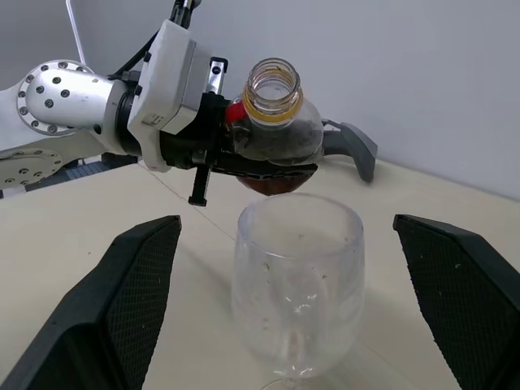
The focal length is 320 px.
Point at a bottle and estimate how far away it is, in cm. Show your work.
Position in the image: (272, 131)
Edge pixels: (274, 58), (274, 163)
Size in pixels = 163 - 58 = 105 px
Physical size ≈ 6.0 cm
Distance = focal length * physical size / size in pixels = 320 * 6.0 / 105 = 18.3 cm
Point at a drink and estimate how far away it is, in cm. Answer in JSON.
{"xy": [272, 181], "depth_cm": 22.3}
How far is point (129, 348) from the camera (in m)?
0.065
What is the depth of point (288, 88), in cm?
16.1
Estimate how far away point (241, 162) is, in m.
0.209
